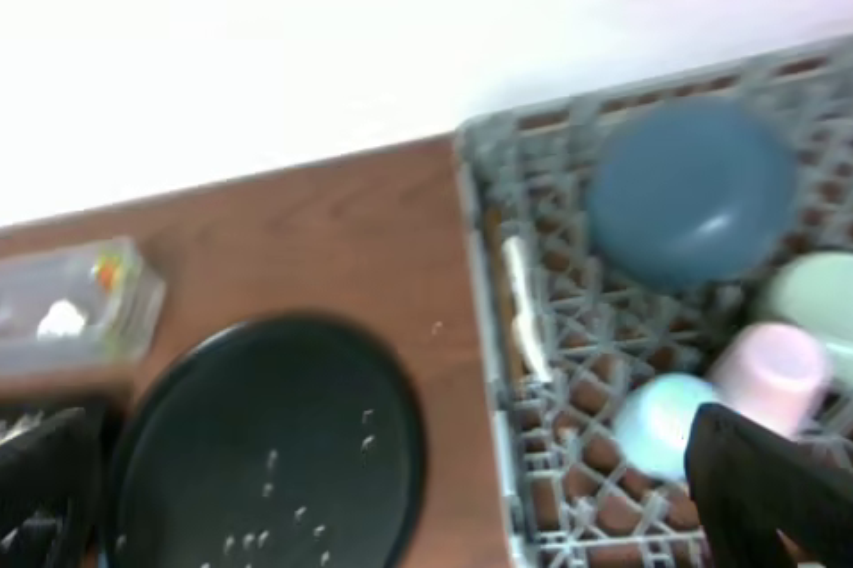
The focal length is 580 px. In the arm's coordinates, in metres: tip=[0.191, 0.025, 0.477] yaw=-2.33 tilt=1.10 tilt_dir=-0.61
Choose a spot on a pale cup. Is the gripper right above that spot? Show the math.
Pale cup: at (771, 370)
Spot straight below the gripper: below the picture
Gap right in the picture ≈ 0.178 m
Gap up in the picture ≈ 0.150 m
Picture right, in the arm's axes = (cos(yaw), sin(yaw)) = (cos(-2.33), sin(-2.33)) = (-0.688, -0.725)
Picture up, in the arm's axes = (-sin(yaw), cos(yaw)) = (0.725, -0.688)
Move = gap right * picture right + gap up * picture up = 0.178 * (-0.688, -0.725) + 0.150 * (0.725, -0.688) = (-0.014, -0.232) m
Goal = tip + move = (0.191, 0.025) + (-0.014, -0.232) = (0.177, -0.207) m
Length of the move = sqrt((-0.014)^2 + (-0.232)^2) = 0.232 m
Lined up (within 0.02 m)? 0.232 >= 0.02, so no
